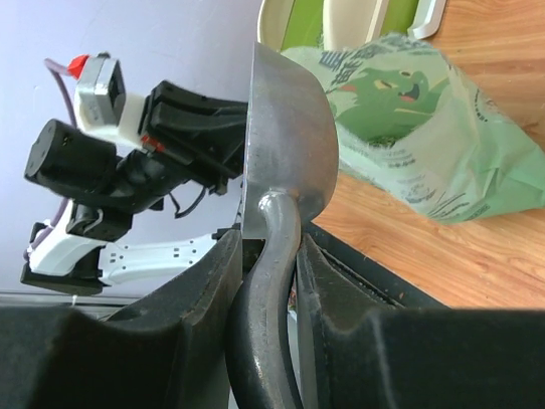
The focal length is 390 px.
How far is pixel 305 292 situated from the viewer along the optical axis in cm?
9.2

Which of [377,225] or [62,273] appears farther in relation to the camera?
[62,273]

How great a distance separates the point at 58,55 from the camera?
75.0 centimetres

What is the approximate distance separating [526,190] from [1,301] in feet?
3.020

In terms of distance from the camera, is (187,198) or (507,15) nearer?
(507,15)

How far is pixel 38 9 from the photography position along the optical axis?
716 mm

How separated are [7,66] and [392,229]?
74.1 centimetres

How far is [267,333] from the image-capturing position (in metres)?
0.095

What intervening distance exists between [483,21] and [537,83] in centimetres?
11.5

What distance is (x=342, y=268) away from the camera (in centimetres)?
60.5

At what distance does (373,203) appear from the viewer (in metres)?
0.557

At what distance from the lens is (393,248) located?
510 mm

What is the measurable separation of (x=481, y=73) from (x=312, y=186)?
380 millimetres

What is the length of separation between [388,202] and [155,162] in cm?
31.7

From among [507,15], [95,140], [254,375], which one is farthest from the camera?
[507,15]

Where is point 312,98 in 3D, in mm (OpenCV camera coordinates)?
(16, -44, 160)

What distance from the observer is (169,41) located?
2.688ft

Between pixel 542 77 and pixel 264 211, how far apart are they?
37.1 cm

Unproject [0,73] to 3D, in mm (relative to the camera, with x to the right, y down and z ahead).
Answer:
(-502, -242, 723)

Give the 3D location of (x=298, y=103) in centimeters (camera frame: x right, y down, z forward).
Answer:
(1.0, -4.0, 15.4)

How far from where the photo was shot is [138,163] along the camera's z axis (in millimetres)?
377

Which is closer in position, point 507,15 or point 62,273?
point 507,15

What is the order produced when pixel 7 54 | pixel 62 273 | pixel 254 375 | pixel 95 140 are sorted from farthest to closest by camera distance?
pixel 7 54
pixel 62 273
pixel 95 140
pixel 254 375
